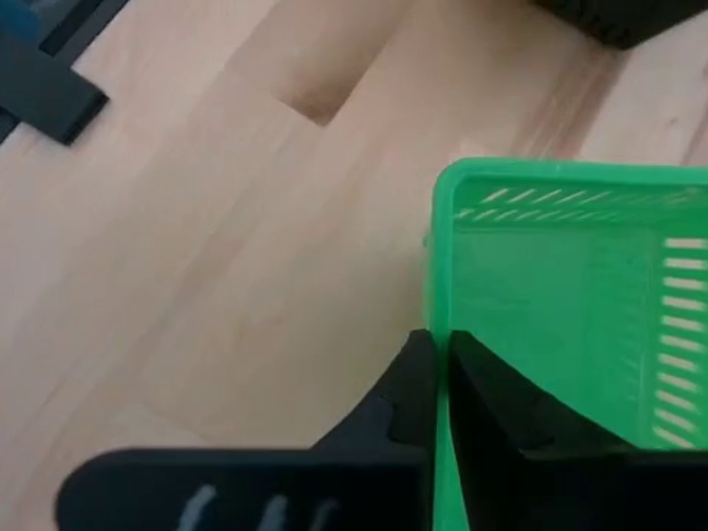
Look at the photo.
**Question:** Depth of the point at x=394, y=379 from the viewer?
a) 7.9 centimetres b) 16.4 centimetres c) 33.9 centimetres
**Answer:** a

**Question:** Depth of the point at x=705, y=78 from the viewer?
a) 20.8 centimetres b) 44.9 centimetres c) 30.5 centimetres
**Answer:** a

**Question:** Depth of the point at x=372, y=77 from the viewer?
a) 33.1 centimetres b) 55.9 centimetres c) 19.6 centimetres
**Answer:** c

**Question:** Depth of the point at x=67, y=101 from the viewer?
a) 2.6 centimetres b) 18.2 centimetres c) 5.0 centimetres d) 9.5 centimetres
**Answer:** b

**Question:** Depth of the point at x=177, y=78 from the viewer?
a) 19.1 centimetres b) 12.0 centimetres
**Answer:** a

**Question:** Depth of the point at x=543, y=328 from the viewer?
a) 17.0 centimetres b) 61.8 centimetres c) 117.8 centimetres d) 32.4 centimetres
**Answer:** a

